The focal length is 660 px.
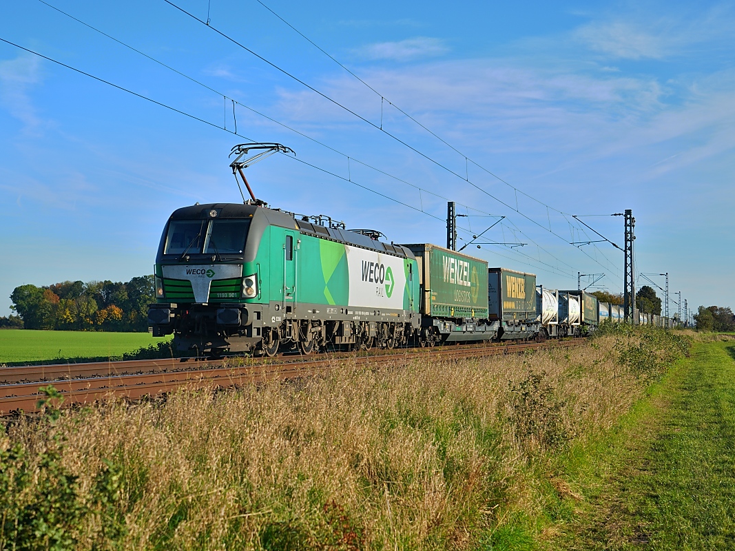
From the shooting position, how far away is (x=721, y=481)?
345 inches

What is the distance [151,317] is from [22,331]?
53754 mm

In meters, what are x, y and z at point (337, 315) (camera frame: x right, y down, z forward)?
(-0.89, 1.19, 19.95)

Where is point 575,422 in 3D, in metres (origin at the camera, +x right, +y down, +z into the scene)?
(3.15, 2.22, 9.98)

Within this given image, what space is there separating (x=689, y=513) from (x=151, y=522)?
611 centimetres

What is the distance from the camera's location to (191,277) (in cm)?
1617

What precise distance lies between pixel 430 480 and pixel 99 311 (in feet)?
234

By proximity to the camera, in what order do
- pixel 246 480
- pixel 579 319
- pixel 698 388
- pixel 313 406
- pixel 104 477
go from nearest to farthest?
pixel 104 477 < pixel 246 480 < pixel 313 406 < pixel 698 388 < pixel 579 319

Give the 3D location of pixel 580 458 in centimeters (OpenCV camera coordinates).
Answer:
(305, 262, 945)

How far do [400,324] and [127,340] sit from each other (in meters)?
27.0

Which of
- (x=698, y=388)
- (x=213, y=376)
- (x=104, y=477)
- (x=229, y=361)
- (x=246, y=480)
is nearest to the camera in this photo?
(x=104, y=477)

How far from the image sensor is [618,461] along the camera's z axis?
10.0m

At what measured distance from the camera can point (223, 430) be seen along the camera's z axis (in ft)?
19.3

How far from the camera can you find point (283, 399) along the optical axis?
7.50 meters

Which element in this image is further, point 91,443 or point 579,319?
point 579,319

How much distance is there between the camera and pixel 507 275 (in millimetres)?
37299

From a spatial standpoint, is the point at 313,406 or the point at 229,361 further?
the point at 229,361

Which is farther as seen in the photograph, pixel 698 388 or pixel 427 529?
pixel 698 388

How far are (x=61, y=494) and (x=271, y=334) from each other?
13.2 meters

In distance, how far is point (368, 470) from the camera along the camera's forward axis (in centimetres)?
611

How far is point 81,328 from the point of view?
70.0m

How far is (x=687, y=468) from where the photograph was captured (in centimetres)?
948

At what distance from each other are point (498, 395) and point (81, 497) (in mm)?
7515
